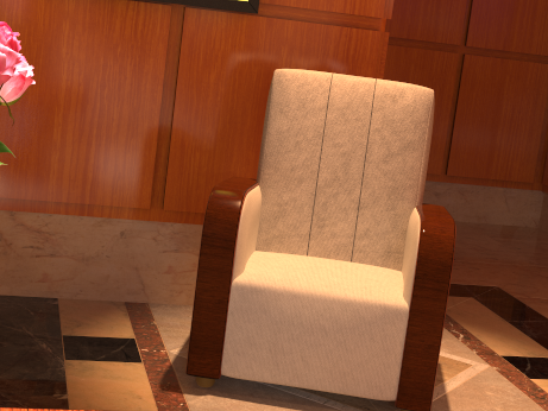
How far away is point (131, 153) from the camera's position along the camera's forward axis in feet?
12.6

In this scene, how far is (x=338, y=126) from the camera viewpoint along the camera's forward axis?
11.3 feet

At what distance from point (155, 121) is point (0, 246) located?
72 centimetres

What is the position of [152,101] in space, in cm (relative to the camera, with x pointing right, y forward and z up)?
(-44, 382, 38)

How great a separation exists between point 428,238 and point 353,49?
1136 millimetres

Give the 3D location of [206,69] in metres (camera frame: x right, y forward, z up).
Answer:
(-0.25, 3.85, 0.50)

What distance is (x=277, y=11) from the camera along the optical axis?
12.7 ft

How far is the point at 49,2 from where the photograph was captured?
12.1ft

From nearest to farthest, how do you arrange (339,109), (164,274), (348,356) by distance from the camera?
(348,356) → (339,109) → (164,274)

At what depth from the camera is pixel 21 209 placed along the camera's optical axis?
382 cm

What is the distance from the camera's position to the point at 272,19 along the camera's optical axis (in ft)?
12.7

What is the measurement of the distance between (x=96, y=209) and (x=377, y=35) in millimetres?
1238

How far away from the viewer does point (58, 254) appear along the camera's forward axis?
390 centimetres

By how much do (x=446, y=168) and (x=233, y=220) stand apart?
3.68 meters

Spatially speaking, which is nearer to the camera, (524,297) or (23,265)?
(23,265)

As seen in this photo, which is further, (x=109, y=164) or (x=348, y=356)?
(x=109, y=164)

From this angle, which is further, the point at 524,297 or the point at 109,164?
the point at 524,297

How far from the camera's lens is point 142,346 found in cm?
351

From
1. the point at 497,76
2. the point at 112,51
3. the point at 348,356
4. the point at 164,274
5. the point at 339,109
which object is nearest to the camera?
the point at 348,356

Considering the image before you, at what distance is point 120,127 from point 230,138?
16.0 inches

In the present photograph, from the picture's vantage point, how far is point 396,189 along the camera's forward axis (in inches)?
135

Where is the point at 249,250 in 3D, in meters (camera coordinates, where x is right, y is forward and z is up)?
(-0.08, 3.32, -0.14)

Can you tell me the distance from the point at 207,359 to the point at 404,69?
356cm
